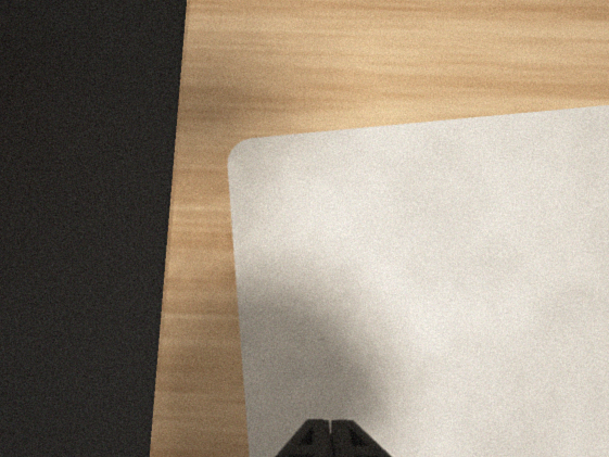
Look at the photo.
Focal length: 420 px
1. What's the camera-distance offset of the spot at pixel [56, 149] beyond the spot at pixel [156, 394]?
Roughly 843 mm.
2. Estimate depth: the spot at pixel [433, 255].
Roughly 160 mm.
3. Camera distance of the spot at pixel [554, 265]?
Roughly 160 mm.
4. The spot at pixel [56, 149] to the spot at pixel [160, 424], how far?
Roughly 1035 mm.
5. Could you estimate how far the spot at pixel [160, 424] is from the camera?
Roughly 149 mm.
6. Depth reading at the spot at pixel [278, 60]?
Roughly 169 mm.
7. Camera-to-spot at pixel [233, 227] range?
Roughly 159 mm.
